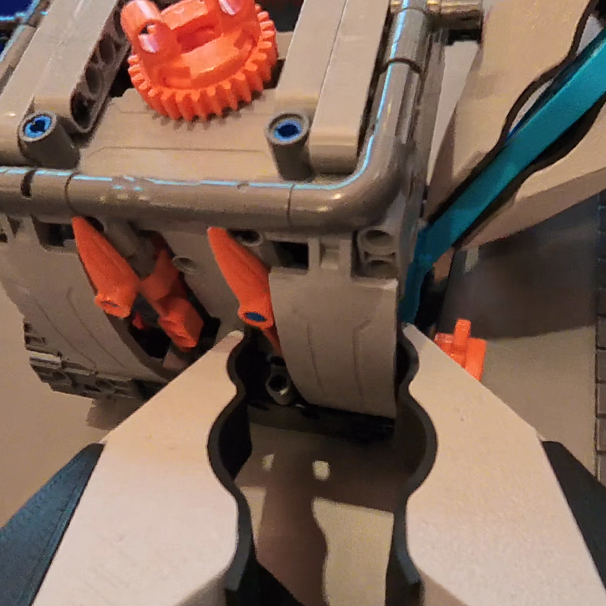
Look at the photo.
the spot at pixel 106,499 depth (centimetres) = 7.9
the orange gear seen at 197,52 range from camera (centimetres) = 10.8
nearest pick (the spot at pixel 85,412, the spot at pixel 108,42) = spot at pixel 108,42
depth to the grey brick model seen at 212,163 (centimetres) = 10.2
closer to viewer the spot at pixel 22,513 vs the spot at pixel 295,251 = spot at pixel 22,513
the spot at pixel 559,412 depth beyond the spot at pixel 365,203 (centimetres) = 7.8
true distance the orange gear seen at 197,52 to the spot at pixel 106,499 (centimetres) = 8.1
